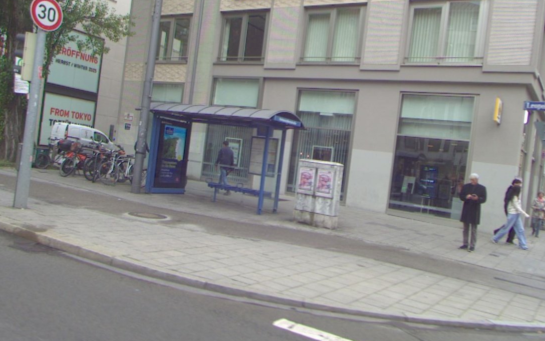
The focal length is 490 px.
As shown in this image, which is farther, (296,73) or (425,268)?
(296,73)

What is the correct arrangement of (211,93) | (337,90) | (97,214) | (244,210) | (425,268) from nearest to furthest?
(425,268) → (97,214) → (244,210) → (337,90) → (211,93)

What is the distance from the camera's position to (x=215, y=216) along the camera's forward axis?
1164 centimetres

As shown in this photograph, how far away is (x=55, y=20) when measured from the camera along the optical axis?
9112 millimetres

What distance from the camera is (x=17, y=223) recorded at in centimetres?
760

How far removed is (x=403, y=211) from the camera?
17183 millimetres

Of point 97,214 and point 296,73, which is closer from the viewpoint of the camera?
point 97,214

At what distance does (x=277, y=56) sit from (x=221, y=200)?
750 centimetres

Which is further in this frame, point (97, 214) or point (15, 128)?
point (15, 128)

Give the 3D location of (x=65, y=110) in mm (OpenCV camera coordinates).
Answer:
(-13167, -3673, 31799)

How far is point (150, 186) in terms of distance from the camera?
14.3 m

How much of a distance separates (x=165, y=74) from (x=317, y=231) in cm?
1461

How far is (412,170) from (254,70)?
894cm

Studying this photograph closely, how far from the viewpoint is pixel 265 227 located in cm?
1102

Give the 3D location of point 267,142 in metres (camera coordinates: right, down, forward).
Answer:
(-0.11, -0.72, 12.97)

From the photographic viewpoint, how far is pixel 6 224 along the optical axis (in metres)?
7.53

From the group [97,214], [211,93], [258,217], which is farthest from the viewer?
[211,93]

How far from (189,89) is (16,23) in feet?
24.6

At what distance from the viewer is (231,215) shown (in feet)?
39.7

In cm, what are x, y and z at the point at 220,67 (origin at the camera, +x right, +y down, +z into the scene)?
(-226, -436, 2167)

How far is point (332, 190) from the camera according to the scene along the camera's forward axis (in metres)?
11.9

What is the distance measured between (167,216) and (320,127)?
10.5 m

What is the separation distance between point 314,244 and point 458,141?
1096 cm
